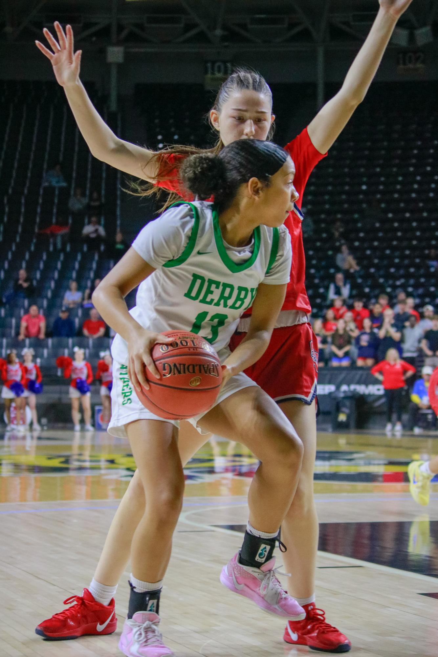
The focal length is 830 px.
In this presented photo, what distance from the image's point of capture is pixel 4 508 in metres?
5.62

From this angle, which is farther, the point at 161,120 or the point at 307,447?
the point at 161,120

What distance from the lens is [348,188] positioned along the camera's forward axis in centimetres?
2000

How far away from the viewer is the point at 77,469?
26.4 feet

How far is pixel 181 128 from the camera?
2130cm

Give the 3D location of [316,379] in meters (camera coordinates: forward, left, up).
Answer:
(3.01, -0.35, -0.18)

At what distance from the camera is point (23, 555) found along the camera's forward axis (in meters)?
4.07

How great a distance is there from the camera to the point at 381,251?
18.4m

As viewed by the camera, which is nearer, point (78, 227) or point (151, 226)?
point (151, 226)

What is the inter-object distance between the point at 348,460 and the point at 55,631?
6.63 metres

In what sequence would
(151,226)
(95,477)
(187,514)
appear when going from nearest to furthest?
(151,226), (187,514), (95,477)

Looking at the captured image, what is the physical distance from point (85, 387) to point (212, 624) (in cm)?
1112

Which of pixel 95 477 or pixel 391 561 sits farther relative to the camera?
pixel 95 477

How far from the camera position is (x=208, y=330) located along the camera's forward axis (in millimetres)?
2775

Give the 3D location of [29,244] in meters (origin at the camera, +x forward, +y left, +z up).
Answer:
(18.75, 4.26, 1.90)

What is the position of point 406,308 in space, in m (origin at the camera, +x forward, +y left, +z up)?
(14.55, -3.28, 0.35)

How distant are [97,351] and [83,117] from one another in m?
12.3

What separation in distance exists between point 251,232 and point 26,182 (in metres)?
18.7

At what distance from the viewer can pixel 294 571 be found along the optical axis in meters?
2.88

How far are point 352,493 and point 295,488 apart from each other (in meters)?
4.05

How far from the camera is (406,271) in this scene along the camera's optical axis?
1770cm

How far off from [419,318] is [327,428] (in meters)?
2.48

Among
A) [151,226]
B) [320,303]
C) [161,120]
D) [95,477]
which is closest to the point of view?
[151,226]
